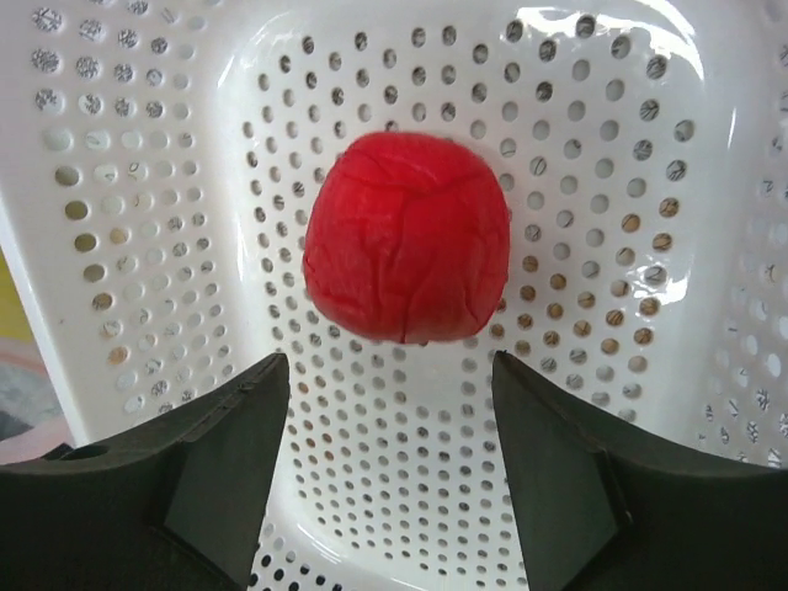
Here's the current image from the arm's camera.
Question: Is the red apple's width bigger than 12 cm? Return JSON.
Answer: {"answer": false}

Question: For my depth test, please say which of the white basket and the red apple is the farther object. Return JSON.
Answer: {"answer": "white basket"}

